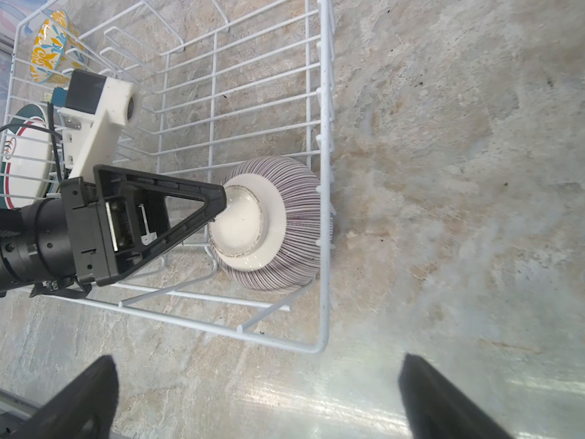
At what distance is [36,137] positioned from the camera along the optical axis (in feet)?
1.555

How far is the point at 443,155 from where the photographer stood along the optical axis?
0.791 feet

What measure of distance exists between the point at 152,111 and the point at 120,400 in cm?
34.9

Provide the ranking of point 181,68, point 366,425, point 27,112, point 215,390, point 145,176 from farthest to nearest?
point 27,112, point 181,68, point 215,390, point 366,425, point 145,176

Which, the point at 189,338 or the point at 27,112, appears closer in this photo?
the point at 189,338

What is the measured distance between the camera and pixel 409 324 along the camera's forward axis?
24.1 cm

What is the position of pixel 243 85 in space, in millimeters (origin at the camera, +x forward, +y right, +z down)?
(330, -58, -143)

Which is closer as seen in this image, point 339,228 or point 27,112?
point 339,228

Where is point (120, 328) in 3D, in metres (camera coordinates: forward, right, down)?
(0.376, -0.224, 0.132)

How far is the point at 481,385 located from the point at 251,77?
1.056ft

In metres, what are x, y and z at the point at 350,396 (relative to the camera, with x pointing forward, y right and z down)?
(0.253, 0.044, 0.131)

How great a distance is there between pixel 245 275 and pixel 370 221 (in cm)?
11.1

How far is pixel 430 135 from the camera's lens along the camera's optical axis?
24.6cm

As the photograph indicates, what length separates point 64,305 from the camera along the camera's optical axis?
438 mm

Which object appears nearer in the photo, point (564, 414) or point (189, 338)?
point (564, 414)

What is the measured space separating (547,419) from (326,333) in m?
0.160

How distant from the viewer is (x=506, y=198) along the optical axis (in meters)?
0.223

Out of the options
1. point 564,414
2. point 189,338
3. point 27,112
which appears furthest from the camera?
point 27,112

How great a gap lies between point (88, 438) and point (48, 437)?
0.058 feet

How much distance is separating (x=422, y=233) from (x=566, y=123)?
0.355 feet

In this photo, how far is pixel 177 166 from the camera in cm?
36.2

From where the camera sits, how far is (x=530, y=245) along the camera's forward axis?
8.51 inches

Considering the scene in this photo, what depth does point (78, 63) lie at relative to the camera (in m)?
0.494
